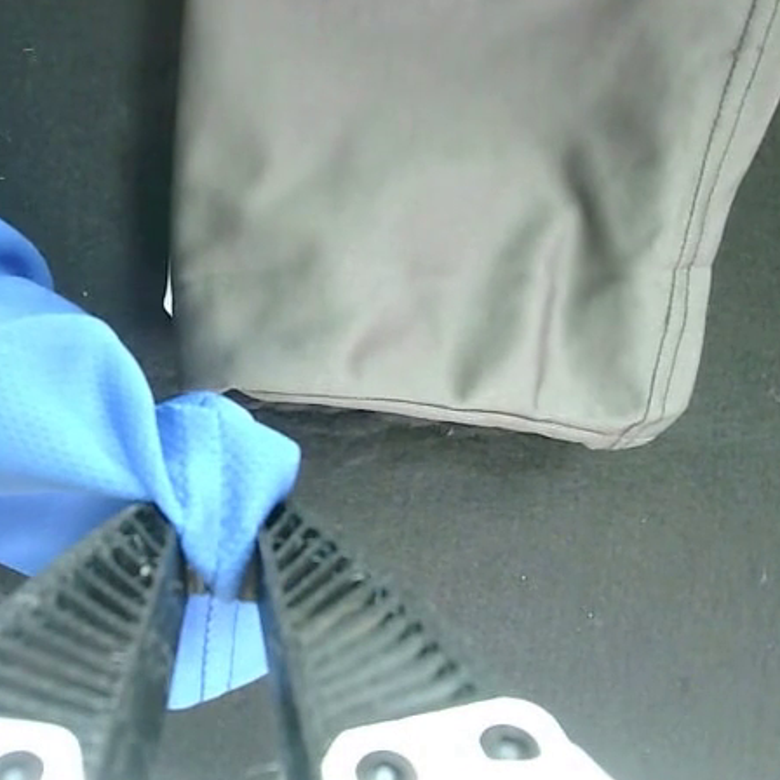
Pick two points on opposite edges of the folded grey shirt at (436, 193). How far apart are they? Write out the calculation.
Real span ≈ 18.8 cm
Edge pixels: (176, 181), (729, 208)
Span in the image = √((729 - 176)² + (208 - 181)²) = 554 px
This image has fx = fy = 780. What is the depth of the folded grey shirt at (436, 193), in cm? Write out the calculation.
Depth = focal length · real span / span in the image = 780 · 18.8 / 554 = 26.5 cm
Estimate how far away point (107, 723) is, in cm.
8.4
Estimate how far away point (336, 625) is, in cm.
9.8
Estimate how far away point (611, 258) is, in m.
0.272
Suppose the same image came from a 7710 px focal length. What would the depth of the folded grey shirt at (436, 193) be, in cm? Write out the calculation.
Depth = focal length · real span / span in the image = 7710 · 18.8 / 554 = 261.6 cm
